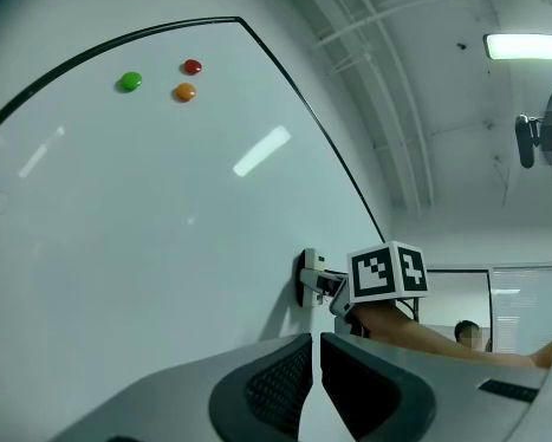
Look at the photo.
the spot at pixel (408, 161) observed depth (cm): 165
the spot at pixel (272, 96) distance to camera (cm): 36
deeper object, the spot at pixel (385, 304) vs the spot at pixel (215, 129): spot at pixel (215, 129)
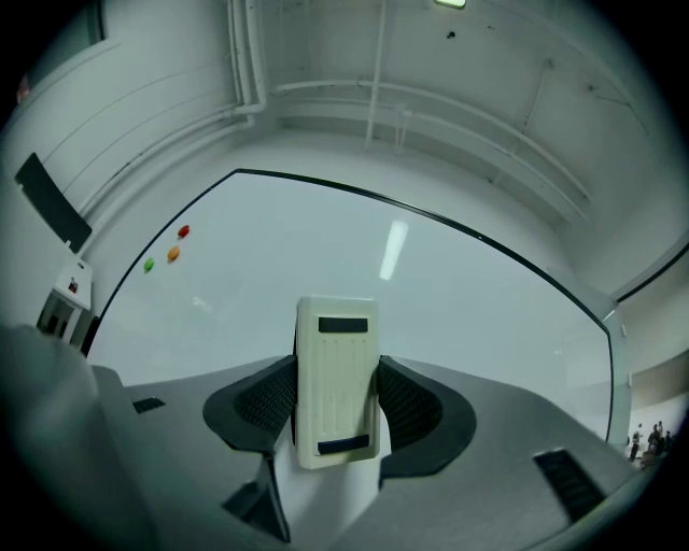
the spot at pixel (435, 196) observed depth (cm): 97
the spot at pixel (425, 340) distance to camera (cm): 15
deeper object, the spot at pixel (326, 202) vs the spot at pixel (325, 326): spot at pixel (326, 202)
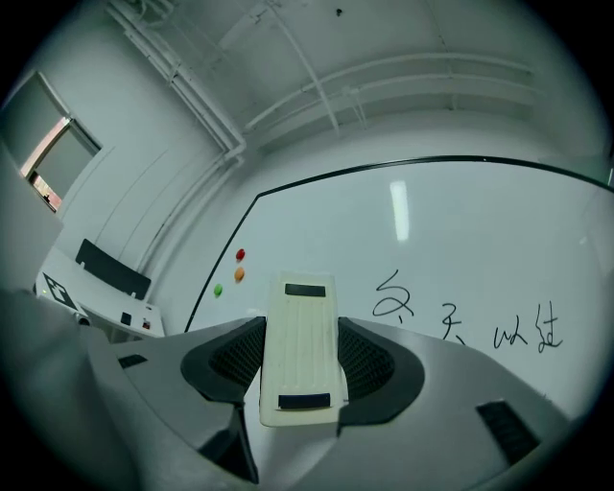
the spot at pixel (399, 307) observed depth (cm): 13
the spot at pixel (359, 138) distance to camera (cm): 109
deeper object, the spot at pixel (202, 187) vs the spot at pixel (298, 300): spot at pixel (202, 187)
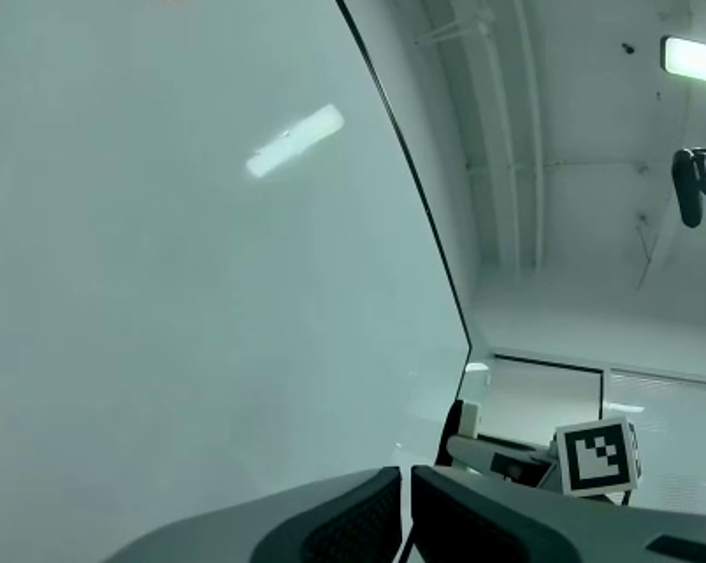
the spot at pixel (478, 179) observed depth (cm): 212
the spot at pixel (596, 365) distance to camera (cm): 144
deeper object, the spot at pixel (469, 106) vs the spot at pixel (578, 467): spot at pixel (469, 106)
